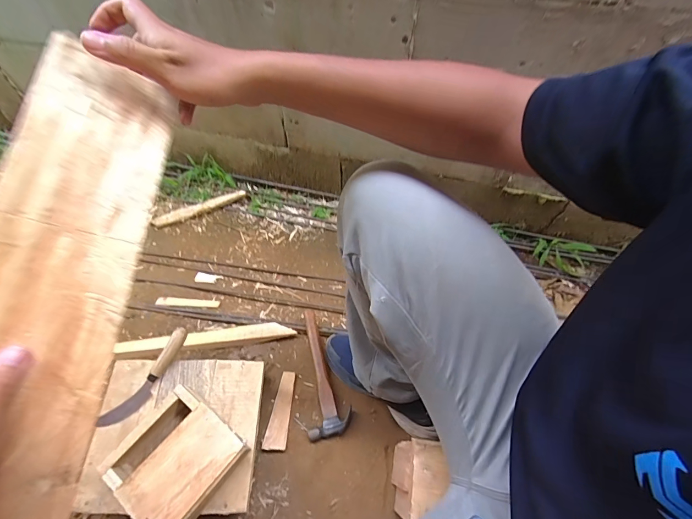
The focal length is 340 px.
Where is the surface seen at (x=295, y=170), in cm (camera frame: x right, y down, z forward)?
(-15.4, -27.1, 102.3)

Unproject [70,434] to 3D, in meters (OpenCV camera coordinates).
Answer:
(-0.201, 0.128, 0.246)

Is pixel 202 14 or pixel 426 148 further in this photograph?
pixel 202 14

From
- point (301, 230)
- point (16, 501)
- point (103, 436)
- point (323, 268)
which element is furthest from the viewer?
point (301, 230)

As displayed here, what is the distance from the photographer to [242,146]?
1.00m

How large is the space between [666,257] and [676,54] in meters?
0.13

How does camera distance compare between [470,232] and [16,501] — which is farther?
[470,232]

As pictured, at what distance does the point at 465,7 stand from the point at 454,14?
1.9 cm

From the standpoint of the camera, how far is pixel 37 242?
0.25 meters

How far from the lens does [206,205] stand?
1063 mm

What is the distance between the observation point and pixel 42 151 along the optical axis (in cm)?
25.7

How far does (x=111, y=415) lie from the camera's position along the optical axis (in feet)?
1.88

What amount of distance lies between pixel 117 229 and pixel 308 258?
0.68 metres

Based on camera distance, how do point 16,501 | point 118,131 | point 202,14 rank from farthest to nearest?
1. point 202,14
2. point 118,131
3. point 16,501

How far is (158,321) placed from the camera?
805 millimetres

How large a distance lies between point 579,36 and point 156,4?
0.83m

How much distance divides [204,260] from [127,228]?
0.70 metres

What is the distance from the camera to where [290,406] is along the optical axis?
2.265 feet

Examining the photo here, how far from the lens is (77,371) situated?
0.25 meters

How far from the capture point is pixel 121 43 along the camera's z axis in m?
0.27

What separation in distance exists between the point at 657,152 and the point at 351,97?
0.781ft

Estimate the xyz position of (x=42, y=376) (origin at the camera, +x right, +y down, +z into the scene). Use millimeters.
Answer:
(-217, 84, 240)

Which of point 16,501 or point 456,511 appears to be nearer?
point 16,501
